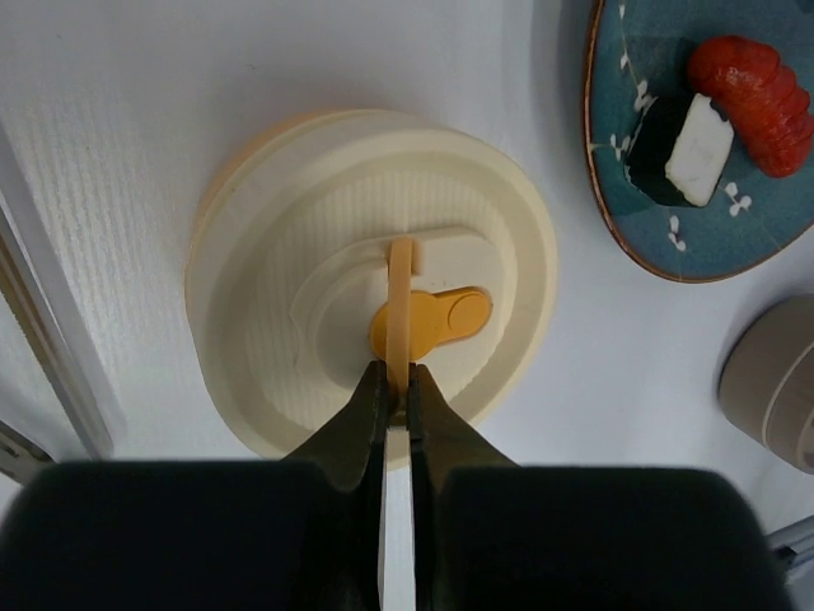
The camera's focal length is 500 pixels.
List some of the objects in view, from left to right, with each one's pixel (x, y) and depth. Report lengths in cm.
1. clear plastic case: [33, 283], 15.7 cm
2. cream plastic container: [286, 269], 13.2 cm
3. blue ceramic plate: [639, 50], 20.6 cm
4. black and white sushi: [681, 147], 20.5 cm
5. red sausage: [762, 98], 21.5 cm
6. beige cup: [767, 382], 32.4 cm

